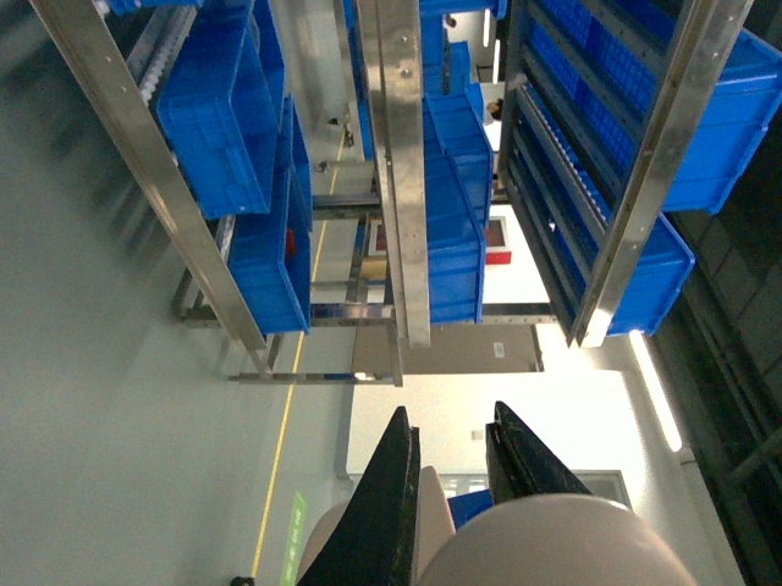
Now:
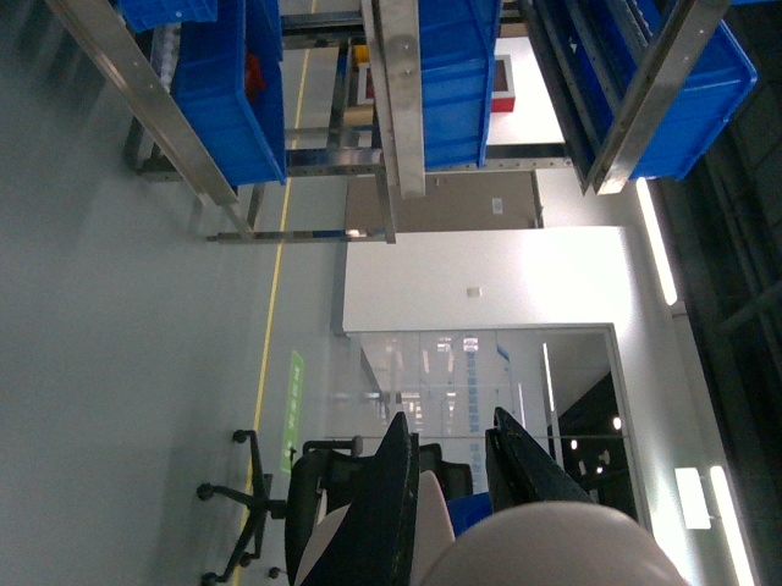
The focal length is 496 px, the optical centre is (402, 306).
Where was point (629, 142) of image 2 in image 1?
[602, 305]
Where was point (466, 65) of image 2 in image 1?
[463, 246]
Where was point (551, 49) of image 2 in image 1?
[534, 227]
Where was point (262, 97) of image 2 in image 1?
[294, 261]
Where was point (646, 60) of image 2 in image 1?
[606, 244]
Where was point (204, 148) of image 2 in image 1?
[245, 304]
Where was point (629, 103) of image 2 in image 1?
[597, 275]
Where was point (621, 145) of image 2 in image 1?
[595, 308]
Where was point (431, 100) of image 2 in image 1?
[436, 272]
